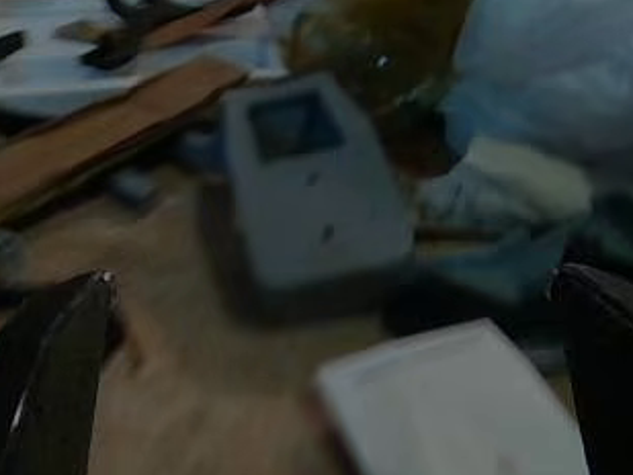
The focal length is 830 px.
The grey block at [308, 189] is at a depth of 24.4 centimeters.
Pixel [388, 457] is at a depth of 18.1 centimeters.
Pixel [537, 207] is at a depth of 24.0 centimeters.
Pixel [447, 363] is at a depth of 20.1 centimeters.
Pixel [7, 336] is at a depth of 8.8 centimeters.
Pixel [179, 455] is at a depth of 18.8 centimeters.
